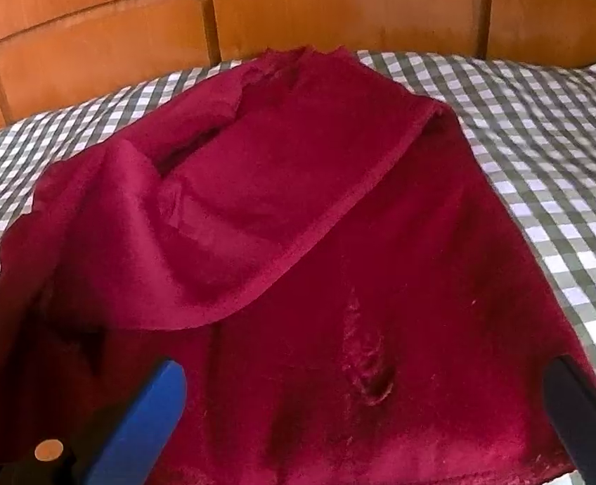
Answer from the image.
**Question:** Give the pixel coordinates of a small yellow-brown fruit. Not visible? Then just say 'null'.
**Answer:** null

